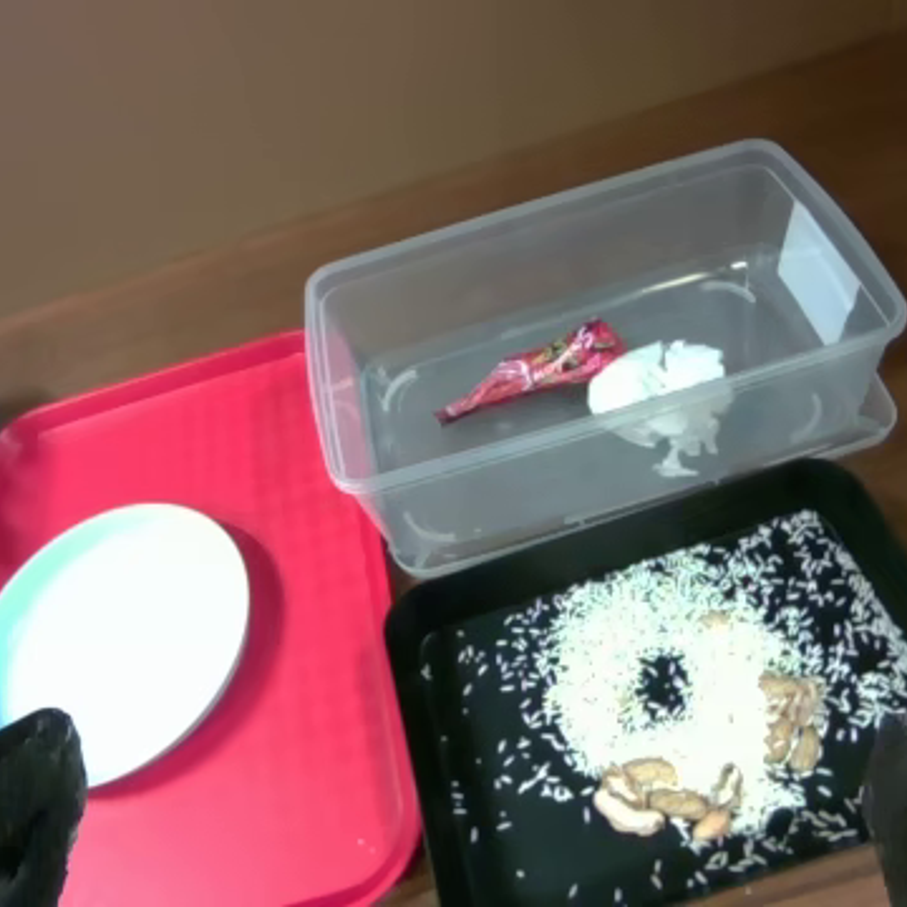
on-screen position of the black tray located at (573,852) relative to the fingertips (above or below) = Below.
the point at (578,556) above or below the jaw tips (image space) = Above.
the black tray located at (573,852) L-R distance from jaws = 47 millimetres to the right.
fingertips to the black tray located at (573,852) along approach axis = 205 millimetres.
